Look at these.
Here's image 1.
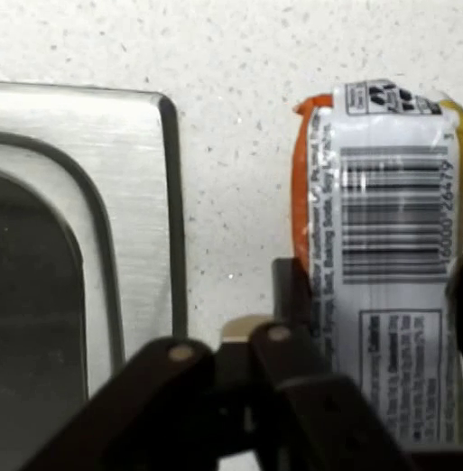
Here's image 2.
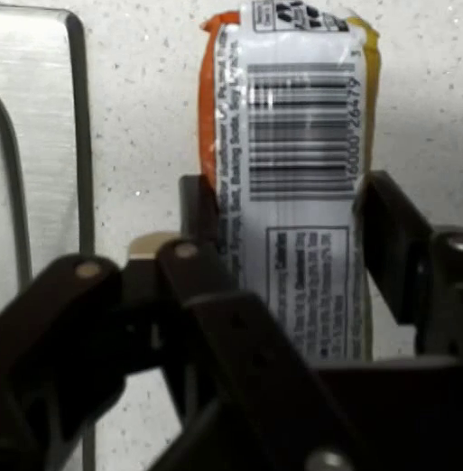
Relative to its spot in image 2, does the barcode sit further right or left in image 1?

Right.

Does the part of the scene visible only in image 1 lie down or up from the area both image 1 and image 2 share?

Up.

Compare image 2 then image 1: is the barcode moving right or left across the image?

Right.

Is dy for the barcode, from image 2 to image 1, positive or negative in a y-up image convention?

Negative.

